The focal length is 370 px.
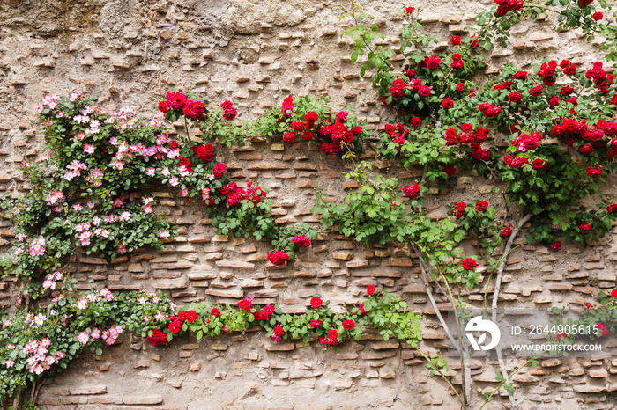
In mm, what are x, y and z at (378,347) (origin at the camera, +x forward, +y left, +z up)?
(2971, -559, -1143)

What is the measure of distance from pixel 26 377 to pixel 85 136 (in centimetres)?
194

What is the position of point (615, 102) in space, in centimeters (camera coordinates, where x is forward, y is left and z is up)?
(289, -239, 80)

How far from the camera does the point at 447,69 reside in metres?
3.06

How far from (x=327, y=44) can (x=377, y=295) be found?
7.11 feet

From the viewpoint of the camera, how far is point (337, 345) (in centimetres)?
296

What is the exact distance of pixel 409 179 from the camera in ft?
10.3

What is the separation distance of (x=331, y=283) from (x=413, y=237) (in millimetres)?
762

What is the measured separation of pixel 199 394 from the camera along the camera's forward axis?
9.77 ft

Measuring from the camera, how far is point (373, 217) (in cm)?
284

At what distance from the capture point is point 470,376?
2.94 metres

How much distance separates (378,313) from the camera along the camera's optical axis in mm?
2873

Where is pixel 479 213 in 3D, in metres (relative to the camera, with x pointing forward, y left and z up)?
(2.99, -1.38, -0.07)

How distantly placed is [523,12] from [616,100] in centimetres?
99

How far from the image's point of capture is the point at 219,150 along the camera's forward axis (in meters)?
3.21

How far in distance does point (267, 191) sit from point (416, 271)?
4.60 ft

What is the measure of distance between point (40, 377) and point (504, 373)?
12.0 ft

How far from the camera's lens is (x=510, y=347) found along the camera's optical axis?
2.97 m
